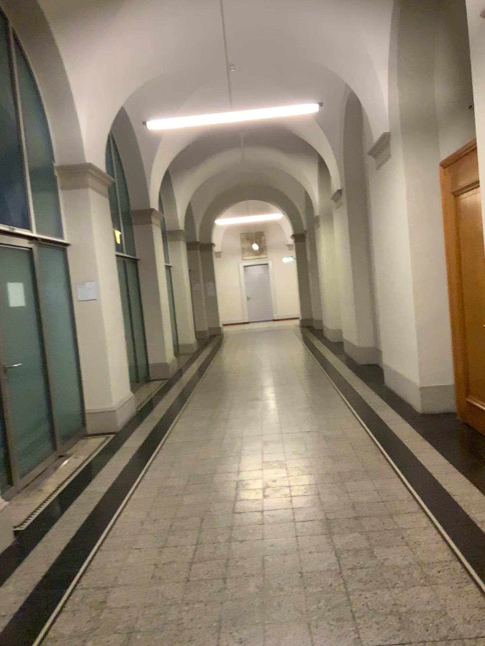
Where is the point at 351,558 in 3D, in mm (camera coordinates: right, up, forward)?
(587, -1295, 2885)

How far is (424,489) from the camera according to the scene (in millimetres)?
3680

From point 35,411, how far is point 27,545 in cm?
167

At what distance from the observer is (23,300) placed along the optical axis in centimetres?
487

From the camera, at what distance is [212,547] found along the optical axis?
10.3ft

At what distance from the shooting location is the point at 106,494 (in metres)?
4.14

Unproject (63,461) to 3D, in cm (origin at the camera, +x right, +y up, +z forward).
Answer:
(-162, -132, 489)

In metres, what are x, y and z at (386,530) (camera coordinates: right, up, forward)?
(0.85, -1.25, 3.16)

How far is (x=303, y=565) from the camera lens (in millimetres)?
2857

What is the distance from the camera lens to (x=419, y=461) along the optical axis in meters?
4.20

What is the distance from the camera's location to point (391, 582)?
8.61 ft

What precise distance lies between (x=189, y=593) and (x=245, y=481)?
1.46 metres

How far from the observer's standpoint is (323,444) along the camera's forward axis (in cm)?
485

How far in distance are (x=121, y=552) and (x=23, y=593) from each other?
564 millimetres

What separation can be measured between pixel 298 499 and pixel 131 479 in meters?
1.46

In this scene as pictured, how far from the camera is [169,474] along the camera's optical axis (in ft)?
14.5
